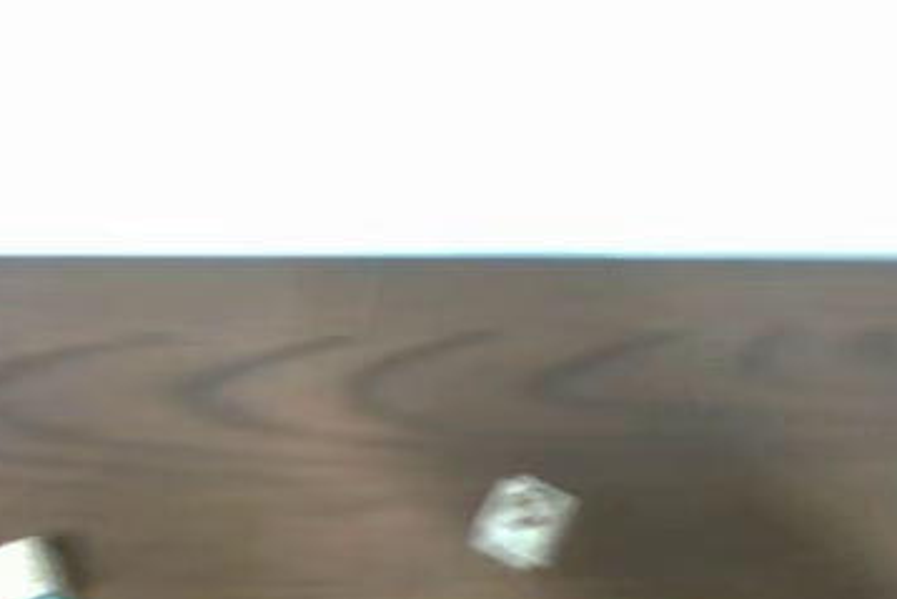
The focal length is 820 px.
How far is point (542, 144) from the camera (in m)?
0.503
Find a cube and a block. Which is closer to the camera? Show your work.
Cube: at (6, 585), depth ≈ 35.5 cm
Block: at (524, 515), depth ≈ 40.4 cm
Compare the depths: 35.5 < 40.4
Answer: cube
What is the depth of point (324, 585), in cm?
40.3
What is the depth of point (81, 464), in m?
0.425
